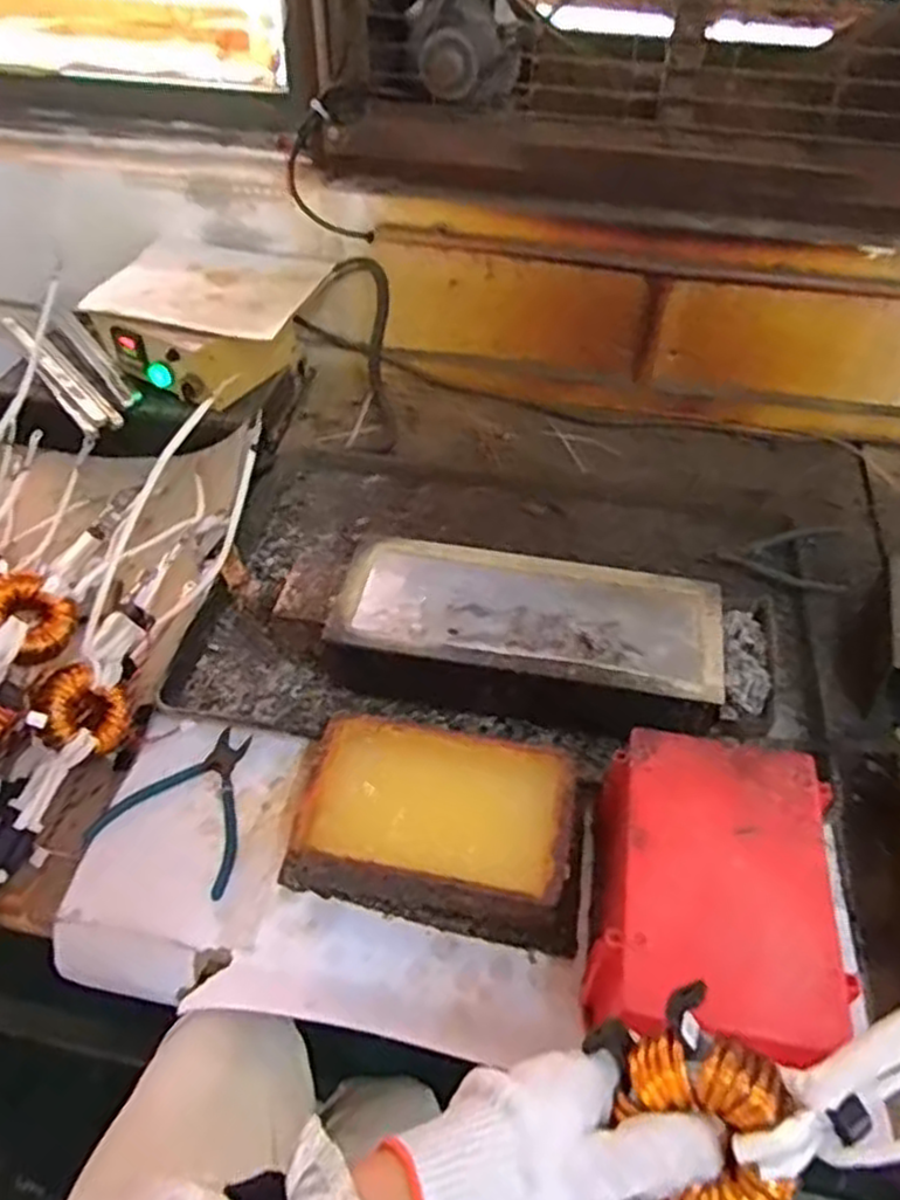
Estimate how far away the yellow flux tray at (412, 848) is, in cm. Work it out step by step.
Edge pixels: (298, 793), (580, 858)
Actual size ≈ 22.8 cm
Size in pixels = √((580 - 298)² + (858 - 793)²) = 289 px
Focal length ≈ 840 px
Distance = focal length × actual size / size in pixels = 840 × 22.8 / 289 = 66.3 cm
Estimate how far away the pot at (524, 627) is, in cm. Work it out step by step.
Edge pixels: (327, 614), (726, 678)
Actual size ≈ 37.5 cm
Size in pixels = √((726 - 327)² + (678 - 614)²) = 404 px
Distance = focal length × actual size / size in pixels = 840 × 37.5 / 404 = 78.0 cm
